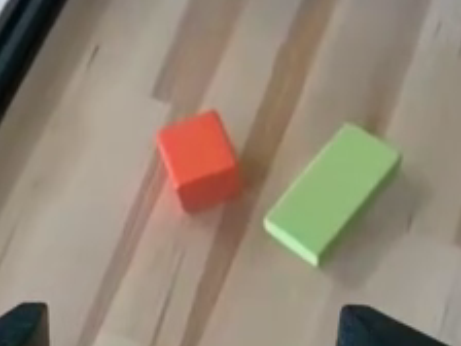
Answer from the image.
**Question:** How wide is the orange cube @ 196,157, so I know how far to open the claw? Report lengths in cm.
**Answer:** Looks like 3.1 centimeters.

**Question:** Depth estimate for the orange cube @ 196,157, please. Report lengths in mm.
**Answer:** The camera is 288 millimeters from the orange cube @ 196,157.

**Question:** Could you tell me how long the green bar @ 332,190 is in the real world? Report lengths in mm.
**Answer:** That's around 62 millimeters.

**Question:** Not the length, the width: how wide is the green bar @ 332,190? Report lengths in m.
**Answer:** Best guess: 0.030 meters.

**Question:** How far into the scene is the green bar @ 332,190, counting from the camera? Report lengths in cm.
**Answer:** Depth: 28.6 centimeters.

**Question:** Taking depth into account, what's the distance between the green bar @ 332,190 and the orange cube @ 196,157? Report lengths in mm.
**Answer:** The distance is about 60 millimeters.

